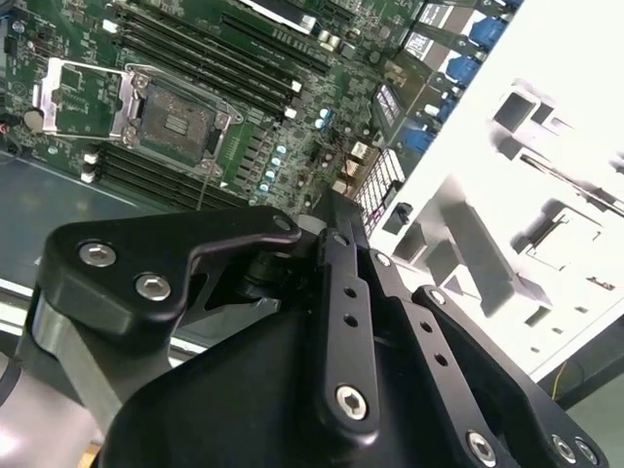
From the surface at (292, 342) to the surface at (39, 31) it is 35.2 centimetres.
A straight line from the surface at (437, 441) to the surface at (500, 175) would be 35.0 centimetres long.
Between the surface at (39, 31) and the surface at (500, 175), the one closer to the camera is the surface at (39, 31).
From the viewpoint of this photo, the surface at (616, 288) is 44.0 centimetres away.
